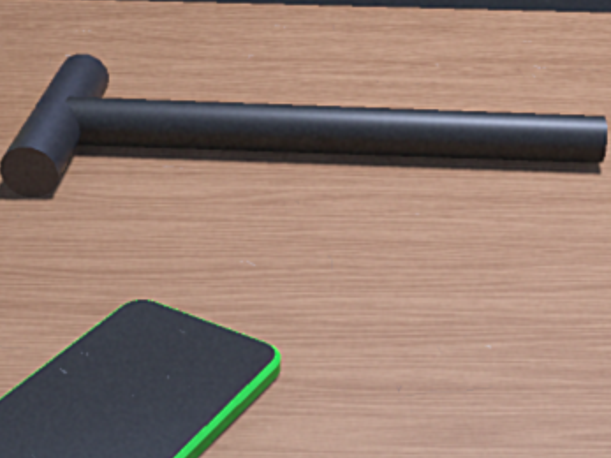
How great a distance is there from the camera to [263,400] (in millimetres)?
420

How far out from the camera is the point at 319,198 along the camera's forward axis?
54.6cm

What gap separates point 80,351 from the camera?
0.432 m

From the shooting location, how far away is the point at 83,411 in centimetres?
40.4

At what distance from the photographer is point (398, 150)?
0.569 m

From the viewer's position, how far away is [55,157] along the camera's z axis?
21.22 inches
